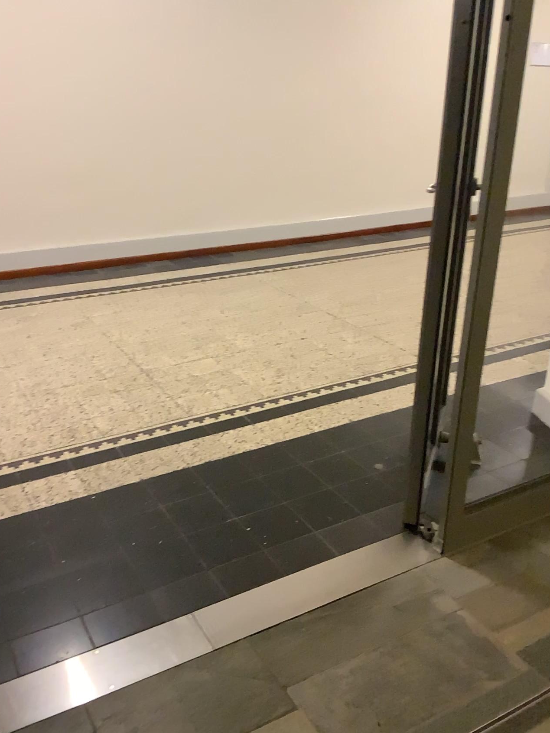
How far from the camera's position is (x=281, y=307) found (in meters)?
4.57

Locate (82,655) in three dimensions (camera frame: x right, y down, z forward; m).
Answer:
(-0.51, 0.77, 1.83)

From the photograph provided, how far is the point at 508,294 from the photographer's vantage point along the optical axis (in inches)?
172

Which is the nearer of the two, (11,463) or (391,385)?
(11,463)

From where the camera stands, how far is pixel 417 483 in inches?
91.5

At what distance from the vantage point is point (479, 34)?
2134 millimetres

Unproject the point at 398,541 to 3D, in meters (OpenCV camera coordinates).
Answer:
(0.41, 0.58, 2.31)

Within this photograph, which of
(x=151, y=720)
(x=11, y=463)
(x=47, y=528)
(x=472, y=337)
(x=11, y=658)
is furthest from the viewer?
(x=11, y=463)

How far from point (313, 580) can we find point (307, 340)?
2091 millimetres

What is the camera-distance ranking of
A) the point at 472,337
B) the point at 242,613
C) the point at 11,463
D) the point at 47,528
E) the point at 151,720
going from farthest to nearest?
the point at 11,463
the point at 47,528
the point at 472,337
the point at 242,613
the point at 151,720

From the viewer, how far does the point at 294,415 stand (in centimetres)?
319

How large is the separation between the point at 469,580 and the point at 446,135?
4.69ft

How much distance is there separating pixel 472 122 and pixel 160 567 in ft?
5.69

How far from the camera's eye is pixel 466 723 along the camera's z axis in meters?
1.67

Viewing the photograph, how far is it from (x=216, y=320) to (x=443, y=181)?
2.24 m

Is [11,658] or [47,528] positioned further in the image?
[47,528]

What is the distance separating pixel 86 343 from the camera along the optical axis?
3.98 metres

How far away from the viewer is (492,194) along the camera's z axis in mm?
2289

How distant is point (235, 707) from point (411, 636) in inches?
20.9

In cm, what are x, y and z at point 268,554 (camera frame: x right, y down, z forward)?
(-2, 61, 223)

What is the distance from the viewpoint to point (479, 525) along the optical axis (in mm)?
2382

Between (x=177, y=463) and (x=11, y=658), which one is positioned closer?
(x=11, y=658)

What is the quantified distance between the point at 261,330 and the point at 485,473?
1896mm
